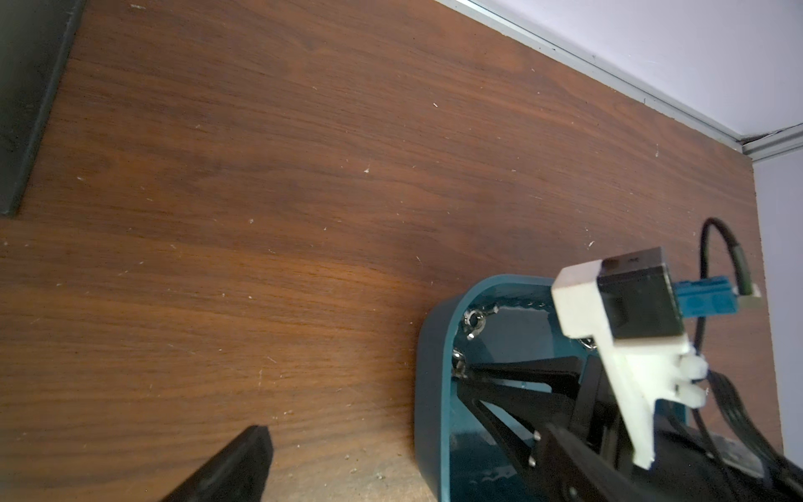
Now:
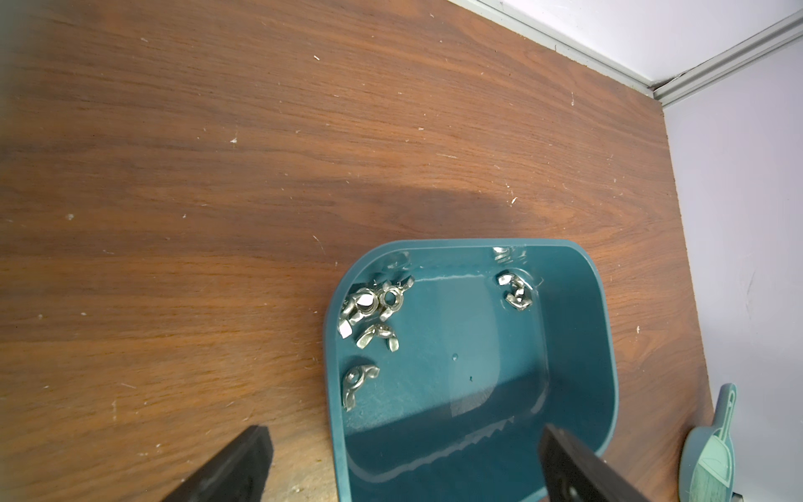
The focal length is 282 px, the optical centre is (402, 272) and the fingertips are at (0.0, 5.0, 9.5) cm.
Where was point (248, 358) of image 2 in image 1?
[356, 353]
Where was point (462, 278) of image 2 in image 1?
[537, 312]
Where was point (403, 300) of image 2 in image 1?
[485, 324]
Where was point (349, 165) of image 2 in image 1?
[451, 198]
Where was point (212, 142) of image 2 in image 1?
[351, 171]
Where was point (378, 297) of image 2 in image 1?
[469, 318]
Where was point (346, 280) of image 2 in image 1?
[465, 300]
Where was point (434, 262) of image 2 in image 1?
[518, 293]
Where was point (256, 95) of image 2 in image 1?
[387, 134]
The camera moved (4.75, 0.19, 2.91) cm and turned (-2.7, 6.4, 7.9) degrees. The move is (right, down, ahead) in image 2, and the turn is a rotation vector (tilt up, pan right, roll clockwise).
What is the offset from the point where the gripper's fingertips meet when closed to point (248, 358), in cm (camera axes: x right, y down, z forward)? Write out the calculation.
In image 1: (356, 353)
Lens distortion: small
Without the rotation = (356, 353) rotated by (2.7, -6.4, -7.9) degrees = (335, 348)
Parallax in x = 335 - 248 = 87 px
Pixels from centre = 335 - 402 = -67 px
Depth = (focal length * move right - pixels from centre * move ahead) / parallax = (282 * 4.75 - (-67) * 2.91) / 87 = (1339.5 - (-194.97)) / 87 = 1534.47 / 87 = 17.6 cm
Right of the camera: about -9.6 cm
Down from the camera: about 5.0 cm
From the fingertips = (right, down, depth) - fingertips = (-9.6, 5.0, 17.6) - (0.0, 5.0, 9.5) = (-9.6, 0.0, 8.1) cm
Between the fingers? no
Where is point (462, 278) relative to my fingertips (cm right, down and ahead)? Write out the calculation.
In image 1: (537, 312)
Lens distortion: small
Without the rotation = (537, 312) rotated by (2.7, -6.4, -7.9) degrees = (503, 281)
Parallax in x = 503 - 462 = 41 px
Pixels from centre = 503 - 402 = 101 px
Depth = (focal length * move right - pixels from centre * move ahead) / parallax = (282 * 4.75 - 101 * 2.91) / 41 = (1339.5 - 293.91) / 41 = 1045.59 / 41 = 25.5 cm
Right of the camera = (x - centre x) * depth / focal length = (462 - 402) * 25.5 / 282 = 5.4 cm
Down from the camera = (y - centre y) * depth / focal length = (278 - 272) * 25.5 / 282 = 0.5 cm
From the fingertips = (right, down, depth) - fingertips = (5.4, 0.5, 25.5) - (0.0, 5.0, 9.5) = (5.4, -4.5, 16.0) cm
Between the fingers? no
